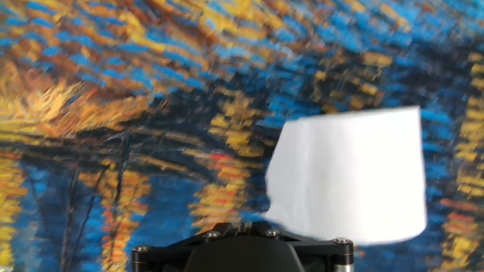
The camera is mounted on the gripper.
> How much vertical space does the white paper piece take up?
10.5 centimeters
